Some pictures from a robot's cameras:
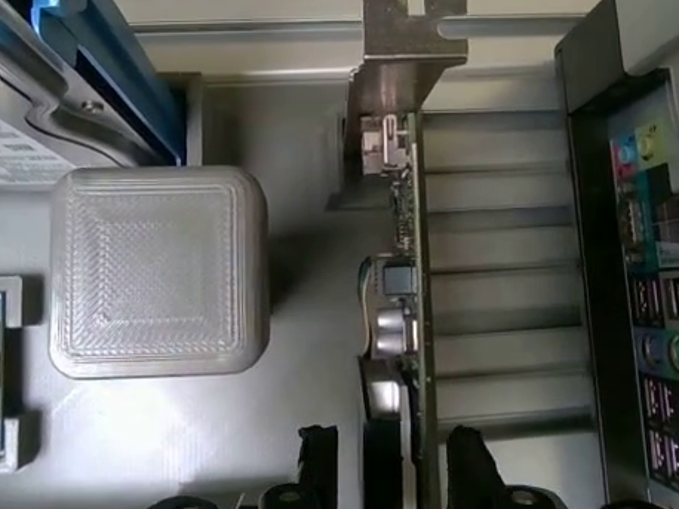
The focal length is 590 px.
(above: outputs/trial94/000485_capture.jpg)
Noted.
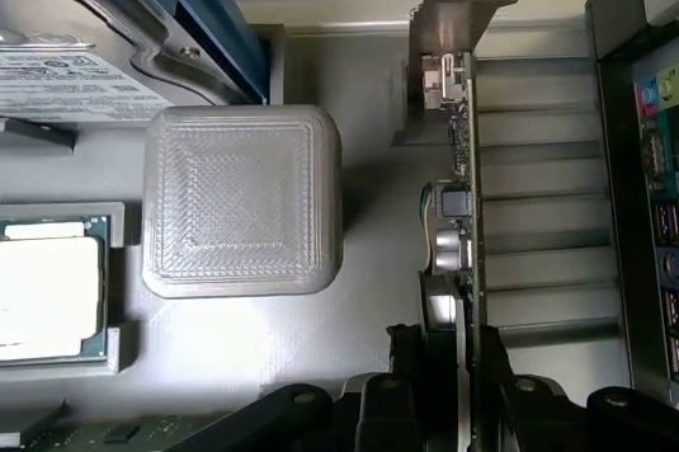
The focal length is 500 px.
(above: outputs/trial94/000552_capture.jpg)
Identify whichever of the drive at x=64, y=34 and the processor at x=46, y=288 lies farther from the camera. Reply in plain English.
My answer is the processor.
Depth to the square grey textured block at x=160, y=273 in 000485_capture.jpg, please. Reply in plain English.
7.6 cm, roughly.
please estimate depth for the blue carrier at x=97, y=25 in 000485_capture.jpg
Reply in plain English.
Somewhere near 11.2 cm.
